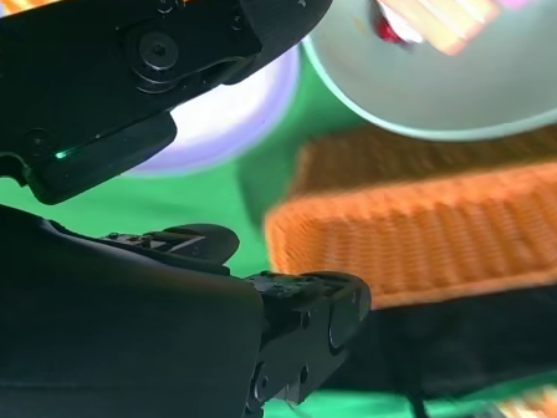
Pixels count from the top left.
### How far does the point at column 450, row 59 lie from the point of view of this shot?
Around 0.279 m.

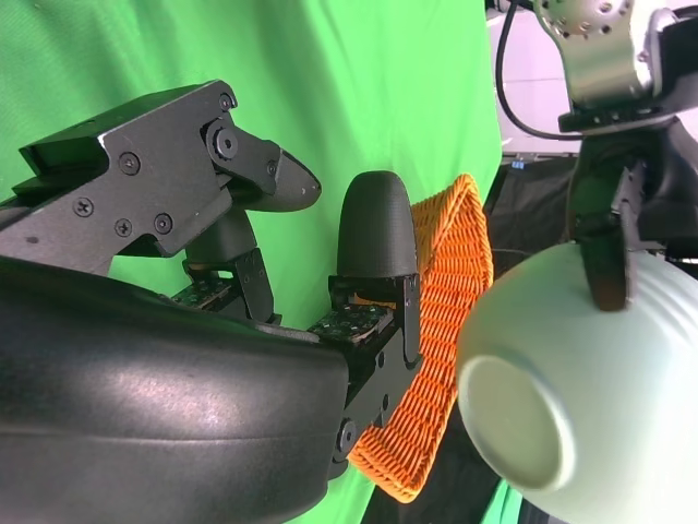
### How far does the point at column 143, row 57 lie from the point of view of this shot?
Around 0.221 m.

